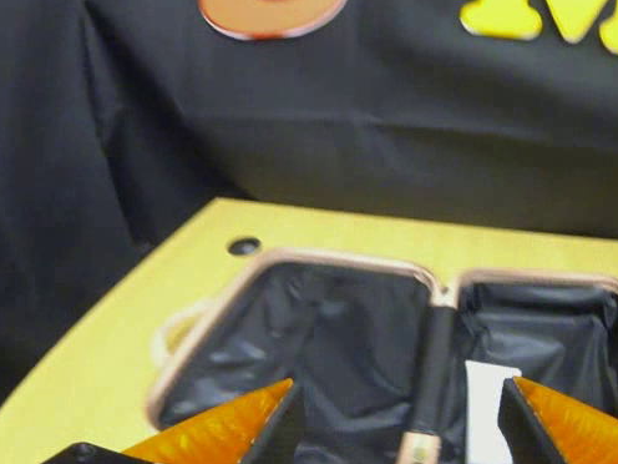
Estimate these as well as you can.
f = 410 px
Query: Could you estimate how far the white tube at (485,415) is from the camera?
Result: approx. 0.279 metres
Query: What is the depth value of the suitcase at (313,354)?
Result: approx. 0.351 metres
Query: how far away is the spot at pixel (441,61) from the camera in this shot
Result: approx. 0.453 metres
